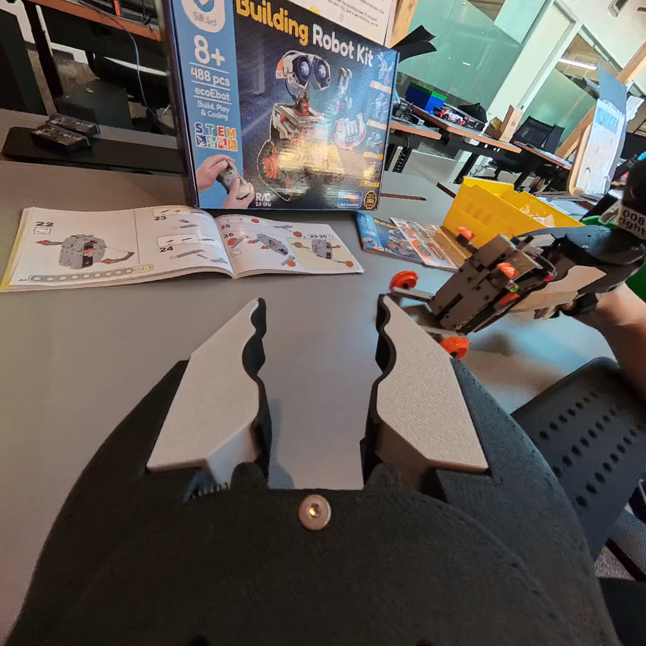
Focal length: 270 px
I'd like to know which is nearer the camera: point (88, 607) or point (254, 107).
point (88, 607)

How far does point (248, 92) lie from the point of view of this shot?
about 32.1 centimeters

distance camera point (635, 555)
about 31.3 centimeters

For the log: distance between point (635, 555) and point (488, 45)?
about 640.9 centimeters

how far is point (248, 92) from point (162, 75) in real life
about 189.0 centimeters

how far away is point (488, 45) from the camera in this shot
about 421.5 centimeters

